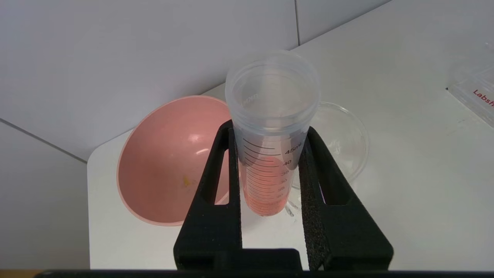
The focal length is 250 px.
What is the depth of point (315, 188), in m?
0.085
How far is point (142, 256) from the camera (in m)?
0.300
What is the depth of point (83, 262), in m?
0.749
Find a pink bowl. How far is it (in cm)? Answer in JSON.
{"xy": [165, 151], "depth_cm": 32.2}
